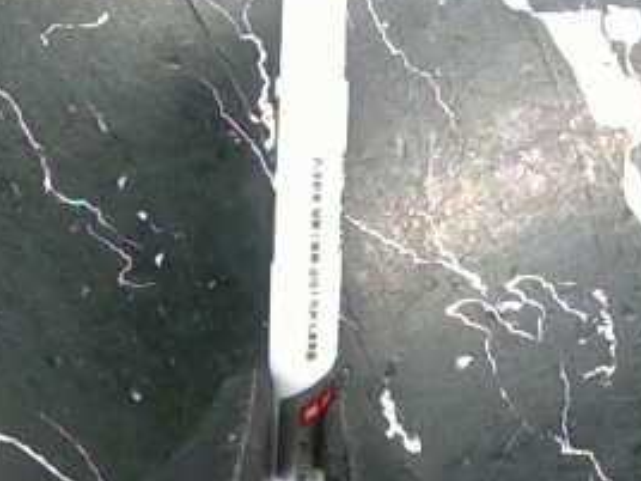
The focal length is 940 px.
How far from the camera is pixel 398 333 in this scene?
192 millimetres

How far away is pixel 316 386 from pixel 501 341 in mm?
72

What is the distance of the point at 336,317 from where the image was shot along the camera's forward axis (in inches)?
5.34

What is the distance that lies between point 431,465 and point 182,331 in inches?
2.38

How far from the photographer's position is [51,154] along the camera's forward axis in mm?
178

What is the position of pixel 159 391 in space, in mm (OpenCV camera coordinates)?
(-33, 31, 191)

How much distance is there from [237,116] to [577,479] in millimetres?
107

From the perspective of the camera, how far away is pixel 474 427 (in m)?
0.198

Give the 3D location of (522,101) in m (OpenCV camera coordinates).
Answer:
(0.039, -0.027, 0.183)

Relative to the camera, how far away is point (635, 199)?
19.0 centimetres

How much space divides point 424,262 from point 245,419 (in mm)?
78

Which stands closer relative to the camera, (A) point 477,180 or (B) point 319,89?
(B) point 319,89

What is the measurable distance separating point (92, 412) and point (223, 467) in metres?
0.097

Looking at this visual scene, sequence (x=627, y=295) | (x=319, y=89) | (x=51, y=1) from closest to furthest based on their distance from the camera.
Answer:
(x=319, y=89), (x=51, y=1), (x=627, y=295)

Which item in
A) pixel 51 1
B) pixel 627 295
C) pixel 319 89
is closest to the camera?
pixel 319 89

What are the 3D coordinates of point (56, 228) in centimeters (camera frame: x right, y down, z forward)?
(-5.1, -0.2, 18.2)

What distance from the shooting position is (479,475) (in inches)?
7.92

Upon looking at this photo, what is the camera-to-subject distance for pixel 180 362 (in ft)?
0.623

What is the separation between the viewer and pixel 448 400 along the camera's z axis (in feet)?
0.645

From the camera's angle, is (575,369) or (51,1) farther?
(575,369)

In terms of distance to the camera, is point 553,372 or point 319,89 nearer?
point 319,89

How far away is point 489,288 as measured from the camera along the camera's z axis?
0.192 meters
